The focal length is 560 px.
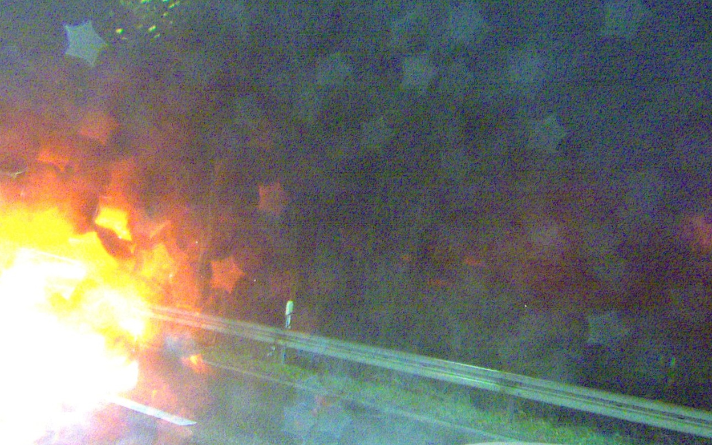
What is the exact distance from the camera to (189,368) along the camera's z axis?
9.02 meters

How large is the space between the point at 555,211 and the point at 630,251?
13.4 metres

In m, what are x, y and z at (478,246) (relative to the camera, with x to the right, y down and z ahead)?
(3.05, 0.59, 14.39)

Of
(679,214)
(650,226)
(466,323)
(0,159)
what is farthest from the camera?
(0,159)

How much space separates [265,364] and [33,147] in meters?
31.6

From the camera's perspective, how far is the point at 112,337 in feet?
15.6

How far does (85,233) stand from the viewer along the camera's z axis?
18805 mm

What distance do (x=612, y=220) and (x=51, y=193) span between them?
25142 mm

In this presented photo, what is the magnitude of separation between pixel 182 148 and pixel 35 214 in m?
9.91

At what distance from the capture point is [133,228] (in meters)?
19.6

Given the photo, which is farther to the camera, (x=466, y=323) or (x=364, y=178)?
(x=364, y=178)

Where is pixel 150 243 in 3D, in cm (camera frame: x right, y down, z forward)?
(-707, 70, 1890)

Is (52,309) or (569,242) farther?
(569,242)

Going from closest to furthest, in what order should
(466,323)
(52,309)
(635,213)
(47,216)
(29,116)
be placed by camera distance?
(52,309) < (466,323) < (47,216) < (635,213) < (29,116)

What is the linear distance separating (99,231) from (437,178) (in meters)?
14.6

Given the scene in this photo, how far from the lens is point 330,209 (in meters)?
15.6

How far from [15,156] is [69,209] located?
16570 mm

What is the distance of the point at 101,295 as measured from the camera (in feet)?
15.7

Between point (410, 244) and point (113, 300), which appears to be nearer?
point (113, 300)

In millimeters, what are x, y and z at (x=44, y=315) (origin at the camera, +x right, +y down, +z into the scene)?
(-2479, 701, 4264)

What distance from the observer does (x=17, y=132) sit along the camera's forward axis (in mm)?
33628

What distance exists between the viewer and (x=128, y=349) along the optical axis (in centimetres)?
502

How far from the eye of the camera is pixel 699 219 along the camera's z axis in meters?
14.2
